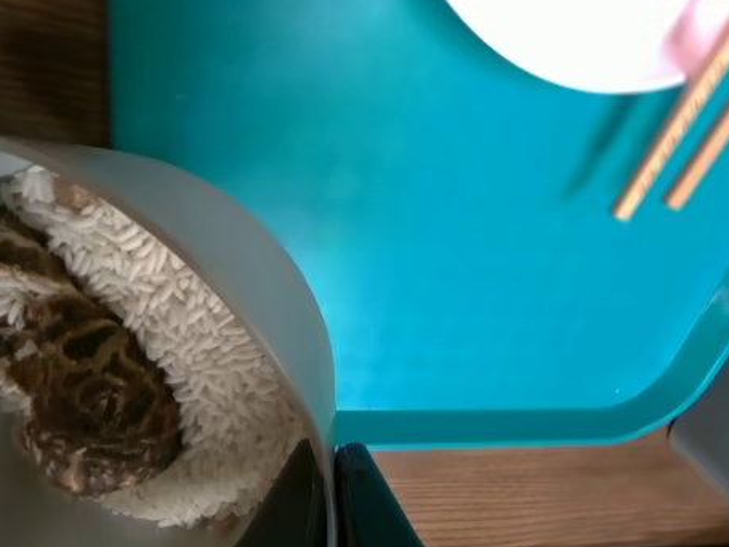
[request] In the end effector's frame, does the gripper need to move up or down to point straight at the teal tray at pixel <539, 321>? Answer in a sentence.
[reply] In the gripper's frame, pointing straight at the teal tray at pixel <539, 321> requires the gripper to move down.
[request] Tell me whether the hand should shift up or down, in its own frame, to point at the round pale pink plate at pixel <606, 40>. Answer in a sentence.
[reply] For pointing at the round pale pink plate at pixel <606, 40>, the required vertical shift in the gripper's frame is up.
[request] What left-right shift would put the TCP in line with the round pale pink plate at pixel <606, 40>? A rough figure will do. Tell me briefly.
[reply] About 10 cm to the right, I think.
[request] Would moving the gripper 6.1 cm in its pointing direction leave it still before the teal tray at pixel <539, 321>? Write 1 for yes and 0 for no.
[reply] 1
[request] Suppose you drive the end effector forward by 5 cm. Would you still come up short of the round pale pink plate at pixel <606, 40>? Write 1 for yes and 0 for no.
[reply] 1
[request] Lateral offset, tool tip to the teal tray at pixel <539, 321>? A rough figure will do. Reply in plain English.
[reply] 10 cm to the right to line up with the teal tray at pixel <539, 321>.
